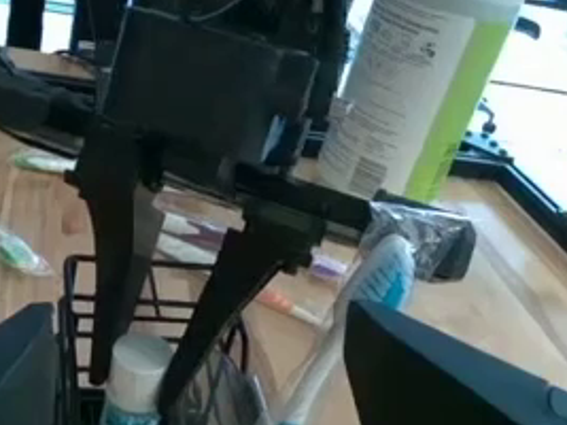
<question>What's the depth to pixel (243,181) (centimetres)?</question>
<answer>25 centimetres.</answer>
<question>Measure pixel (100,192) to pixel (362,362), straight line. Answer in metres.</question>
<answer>0.16 metres.</answer>
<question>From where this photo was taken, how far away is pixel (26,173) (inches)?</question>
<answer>21 inches.</answer>
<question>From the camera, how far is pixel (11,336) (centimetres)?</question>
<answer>9 centimetres.</answer>
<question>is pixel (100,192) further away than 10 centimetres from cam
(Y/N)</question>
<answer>Y.</answer>
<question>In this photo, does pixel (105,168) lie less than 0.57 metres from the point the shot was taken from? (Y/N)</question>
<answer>Y.</answer>
